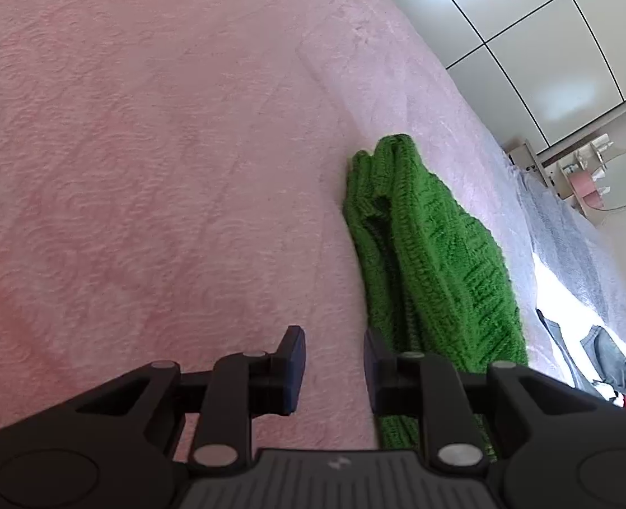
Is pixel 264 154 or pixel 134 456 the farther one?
pixel 264 154

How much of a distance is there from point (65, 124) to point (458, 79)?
2.387 meters

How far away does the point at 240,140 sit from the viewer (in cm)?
27.4

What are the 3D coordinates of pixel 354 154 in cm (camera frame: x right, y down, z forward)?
(4.1, -9.9, 40.9)

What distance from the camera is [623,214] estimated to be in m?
1.752

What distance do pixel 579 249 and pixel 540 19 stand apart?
1470mm

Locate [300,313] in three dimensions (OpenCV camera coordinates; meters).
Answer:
(-0.007, 0.034, 0.243)

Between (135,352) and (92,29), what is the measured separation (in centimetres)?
19.7

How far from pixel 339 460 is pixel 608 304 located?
4.574ft

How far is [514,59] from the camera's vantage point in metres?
2.002

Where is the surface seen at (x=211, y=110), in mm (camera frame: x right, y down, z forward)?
(-70, -96, 265)

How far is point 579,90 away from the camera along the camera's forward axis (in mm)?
2032

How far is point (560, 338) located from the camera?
0.846 m

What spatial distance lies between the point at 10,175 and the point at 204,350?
118mm

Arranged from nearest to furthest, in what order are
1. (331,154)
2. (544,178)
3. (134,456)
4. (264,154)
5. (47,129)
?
1. (134,456)
2. (47,129)
3. (264,154)
4. (331,154)
5. (544,178)

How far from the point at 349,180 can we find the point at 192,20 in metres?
0.196

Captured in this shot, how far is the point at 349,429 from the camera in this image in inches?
9.00

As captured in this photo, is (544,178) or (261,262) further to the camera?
(544,178)

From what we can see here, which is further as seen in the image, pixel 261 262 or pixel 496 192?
pixel 496 192

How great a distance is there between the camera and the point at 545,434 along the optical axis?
0.199 ft

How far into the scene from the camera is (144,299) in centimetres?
17.4

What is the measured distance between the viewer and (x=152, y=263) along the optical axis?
0.184 meters

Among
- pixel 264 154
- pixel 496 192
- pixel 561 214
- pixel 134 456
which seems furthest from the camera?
pixel 561 214
